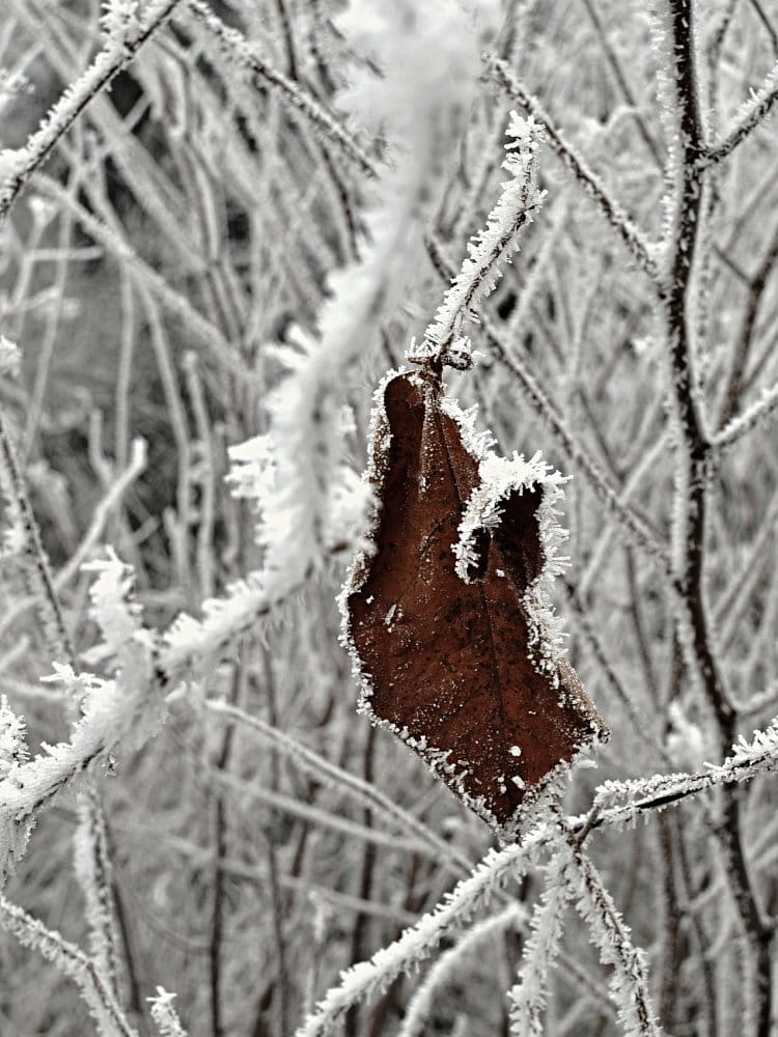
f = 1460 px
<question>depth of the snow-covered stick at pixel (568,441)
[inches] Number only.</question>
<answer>10.9</answer>
